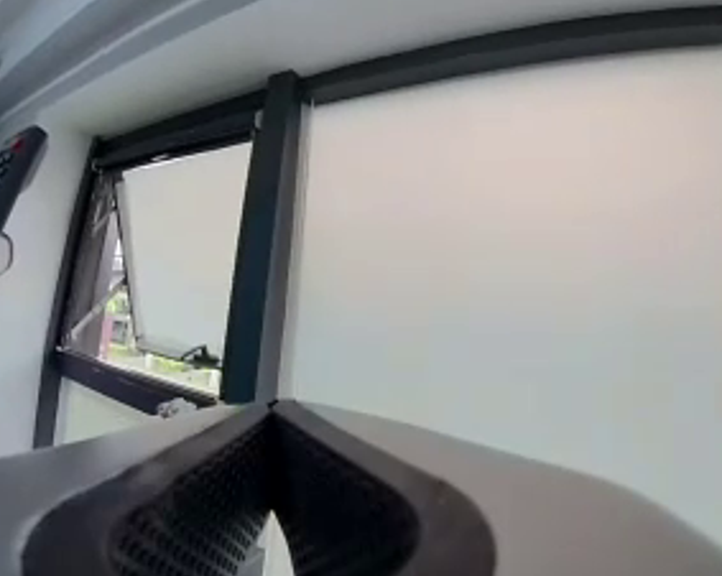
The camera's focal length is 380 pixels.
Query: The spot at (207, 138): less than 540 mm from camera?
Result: no
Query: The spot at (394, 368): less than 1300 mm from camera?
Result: yes
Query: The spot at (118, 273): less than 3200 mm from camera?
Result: yes
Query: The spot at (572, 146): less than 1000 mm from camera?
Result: yes
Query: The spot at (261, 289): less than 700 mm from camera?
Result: no
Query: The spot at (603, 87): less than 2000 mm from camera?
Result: yes
